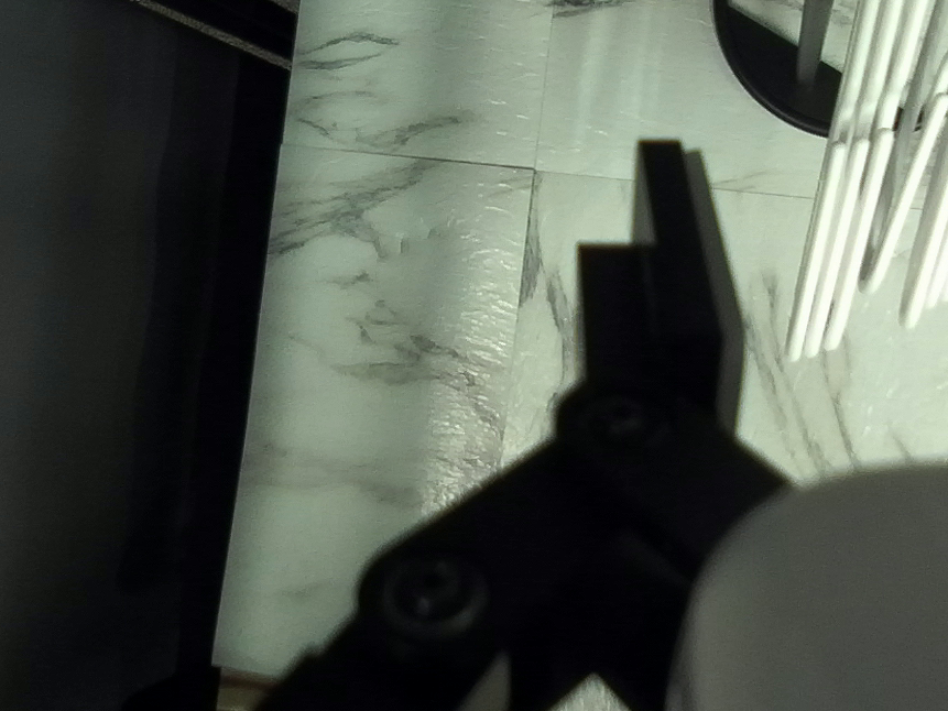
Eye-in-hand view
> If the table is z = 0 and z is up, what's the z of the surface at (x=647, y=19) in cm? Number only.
0
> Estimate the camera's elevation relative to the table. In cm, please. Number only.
68
